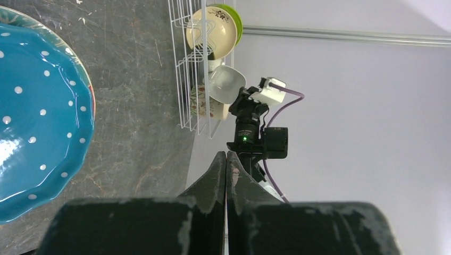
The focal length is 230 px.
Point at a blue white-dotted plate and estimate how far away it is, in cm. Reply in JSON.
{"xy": [46, 96], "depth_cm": 27.2}
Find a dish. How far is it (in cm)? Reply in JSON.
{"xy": [221, 38], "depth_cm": 70.0}
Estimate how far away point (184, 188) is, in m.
0.859
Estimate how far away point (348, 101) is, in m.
0.849
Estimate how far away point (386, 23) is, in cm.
83.8
